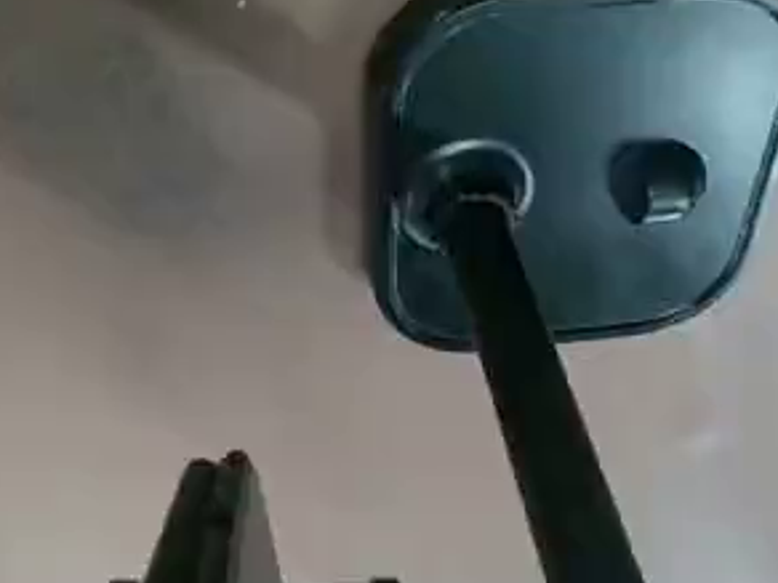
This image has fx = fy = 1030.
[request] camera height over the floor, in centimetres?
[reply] 24.1 centimeters
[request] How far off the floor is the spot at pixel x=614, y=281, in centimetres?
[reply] 1.9 centimeters
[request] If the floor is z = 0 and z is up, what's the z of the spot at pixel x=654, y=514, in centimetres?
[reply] 0.0 centimeters
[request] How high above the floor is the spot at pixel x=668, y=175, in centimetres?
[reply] 2.5 centimeters
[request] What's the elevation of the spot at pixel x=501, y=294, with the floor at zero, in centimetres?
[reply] 6.2 centimeters
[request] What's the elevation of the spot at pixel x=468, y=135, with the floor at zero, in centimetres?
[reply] 1.6 centimeters
